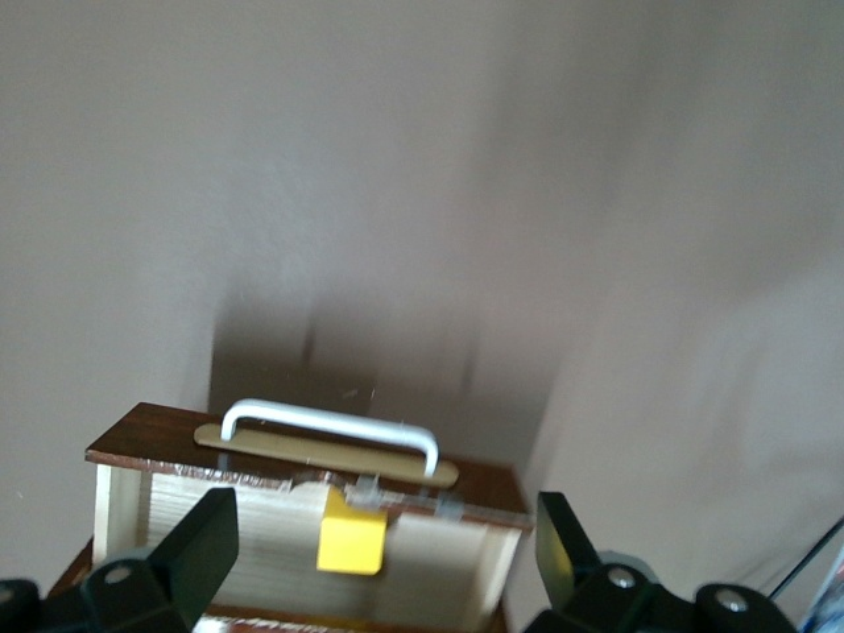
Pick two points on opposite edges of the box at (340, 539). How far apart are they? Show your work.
Actual size ≈ 32.6 cm
Endpoints: (97, 496), (507, 569)
Size in pixels = √((507 - 97)² + (569 - 496)²) = 416 px
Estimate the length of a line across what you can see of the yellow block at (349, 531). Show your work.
Actual size ≈ 5.0 cm
Endpoints: (320, 528), (384, 535)
Size in pixels = √((384 - 320)² + (535 - 528)²) = 64 px
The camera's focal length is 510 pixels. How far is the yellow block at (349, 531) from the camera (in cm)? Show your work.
Distance = focal length · actual size / size in pixels = 510 · 5.0 / 64 = 39.8 cm
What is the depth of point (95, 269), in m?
0.49
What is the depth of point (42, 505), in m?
0.58
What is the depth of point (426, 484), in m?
0.39
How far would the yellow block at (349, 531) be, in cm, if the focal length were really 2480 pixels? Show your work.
Distance = focal length · actual size / size in pixels = 2480 · 5.0 / 64 = 193.8 cm
